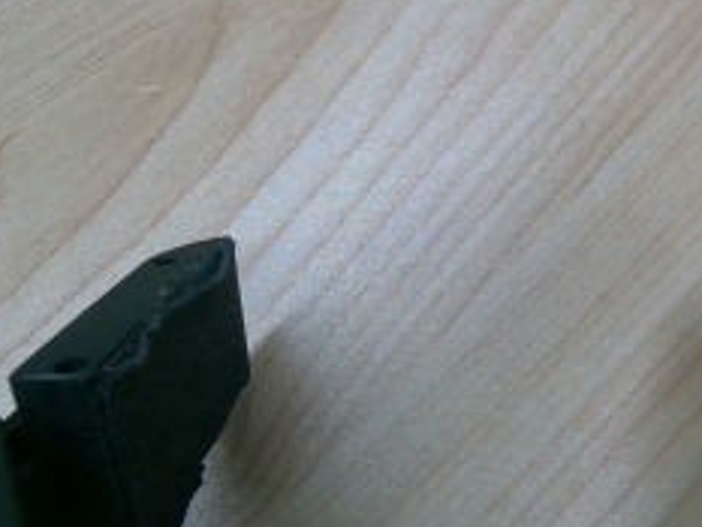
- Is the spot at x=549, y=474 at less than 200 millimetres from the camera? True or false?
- True.
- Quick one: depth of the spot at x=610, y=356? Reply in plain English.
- About 99 millimetres from the camera.
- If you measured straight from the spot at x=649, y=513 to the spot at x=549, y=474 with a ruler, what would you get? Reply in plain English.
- approx 15 millimetres
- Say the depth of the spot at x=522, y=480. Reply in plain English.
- Its depth is about 93 millimetres.
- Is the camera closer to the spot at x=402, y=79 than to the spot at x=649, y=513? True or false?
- False.
